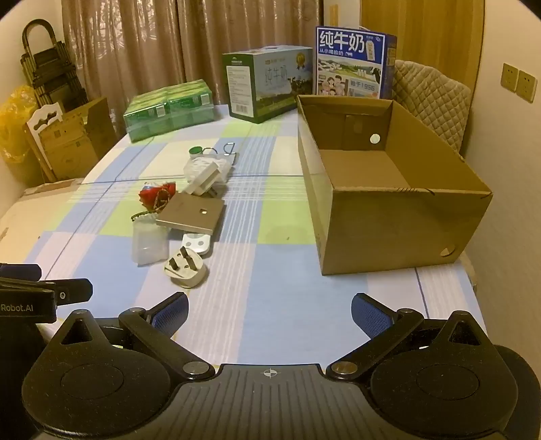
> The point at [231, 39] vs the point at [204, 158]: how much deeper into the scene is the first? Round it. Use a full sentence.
Compared with the point at [204, 158], the point at [231, 39] is farther from the lens by 74 cm.
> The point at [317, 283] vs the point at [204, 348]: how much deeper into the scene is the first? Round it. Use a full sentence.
Compared with the point at [204, 348], the point at [317, 283] is farther from the lens by 5 cm.
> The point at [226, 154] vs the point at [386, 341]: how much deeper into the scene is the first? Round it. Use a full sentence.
Compared with the point at [386, 341], the point at [226, 154] is farther from the lens by 47 cm.
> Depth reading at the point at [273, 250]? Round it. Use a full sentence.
Seen from the camera, the point at [273, 250] lies at a depth of 34 cm.
